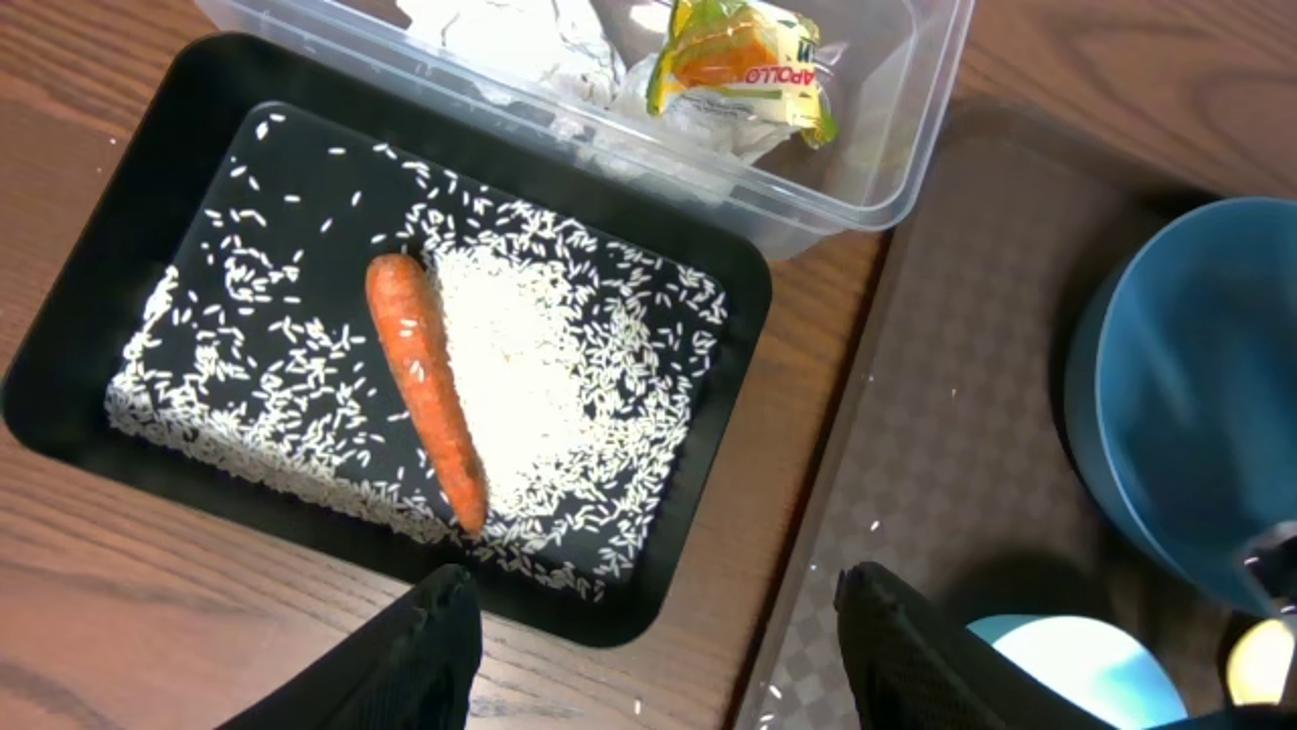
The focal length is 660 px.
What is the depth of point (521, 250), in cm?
32.0
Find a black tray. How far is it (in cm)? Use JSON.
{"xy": [232, 74], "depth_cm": 29.0}
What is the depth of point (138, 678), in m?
0.282
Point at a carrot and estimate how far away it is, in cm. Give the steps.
Pixel: (402, 307)
Edges: (387, 256), (479, 533)
Apparent size = √((479 - 387)² + (533 - 256)²) = 292 px
Actual size ≈ 12.9 cm
Depth = focal length × actual size / apparent size = 660 × 12.9 / 292 = 29.2 cm
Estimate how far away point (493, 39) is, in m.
0.295
